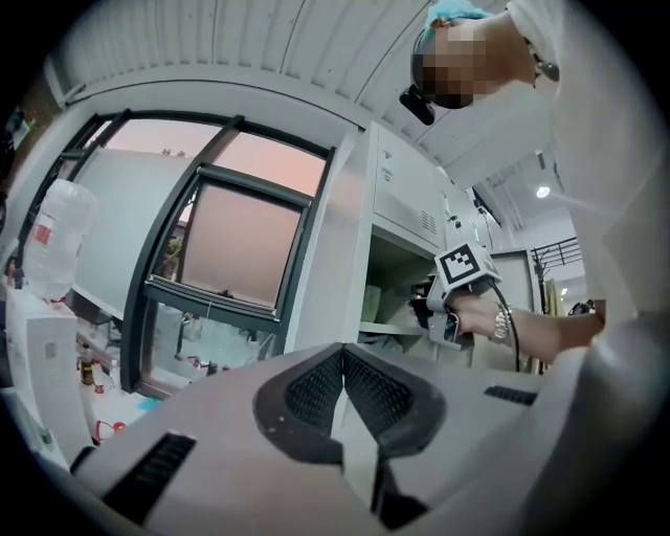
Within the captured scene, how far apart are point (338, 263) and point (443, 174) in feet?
2.245

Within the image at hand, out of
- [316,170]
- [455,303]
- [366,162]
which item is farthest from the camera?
[316,170]

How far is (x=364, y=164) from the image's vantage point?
0.397 metres

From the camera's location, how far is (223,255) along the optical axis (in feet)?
2.986

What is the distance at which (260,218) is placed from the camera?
100.6 centimetres

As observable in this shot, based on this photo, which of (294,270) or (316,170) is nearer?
(294,270)

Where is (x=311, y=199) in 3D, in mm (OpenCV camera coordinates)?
(-183, -479, 1062)

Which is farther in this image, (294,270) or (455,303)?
(294,270)

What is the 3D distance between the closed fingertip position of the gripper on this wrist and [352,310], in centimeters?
16.5

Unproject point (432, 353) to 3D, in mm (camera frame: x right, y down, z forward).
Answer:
(254, 231, 352)

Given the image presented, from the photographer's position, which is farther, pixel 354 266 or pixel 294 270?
pixel 294 270

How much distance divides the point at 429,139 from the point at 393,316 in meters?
1.805

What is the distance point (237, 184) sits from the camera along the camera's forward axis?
92.1cm

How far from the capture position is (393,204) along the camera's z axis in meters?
0.380

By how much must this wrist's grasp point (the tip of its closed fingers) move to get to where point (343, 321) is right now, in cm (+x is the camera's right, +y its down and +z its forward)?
(0.4, 4.3, 15.6)

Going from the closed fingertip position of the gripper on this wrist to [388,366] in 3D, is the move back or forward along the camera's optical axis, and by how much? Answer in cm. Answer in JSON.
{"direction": "back", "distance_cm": 3.8}

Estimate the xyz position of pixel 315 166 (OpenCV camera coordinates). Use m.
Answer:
(-0.196, -0.907, 1.287)

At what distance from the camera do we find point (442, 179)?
0.565 meters

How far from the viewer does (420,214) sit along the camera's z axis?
0.424m

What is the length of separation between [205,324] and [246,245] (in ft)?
1.909

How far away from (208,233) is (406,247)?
1.156m

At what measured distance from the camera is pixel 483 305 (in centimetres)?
18.1

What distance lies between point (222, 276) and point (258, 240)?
1.125 feet

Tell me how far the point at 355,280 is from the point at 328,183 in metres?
1.012

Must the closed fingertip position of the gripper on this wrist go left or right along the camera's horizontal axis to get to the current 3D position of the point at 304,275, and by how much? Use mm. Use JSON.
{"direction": "left", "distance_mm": 196}

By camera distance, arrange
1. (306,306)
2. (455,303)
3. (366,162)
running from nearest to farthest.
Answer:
(455,303)
(366,162)
(306,306)

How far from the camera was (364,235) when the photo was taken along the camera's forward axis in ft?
1.046
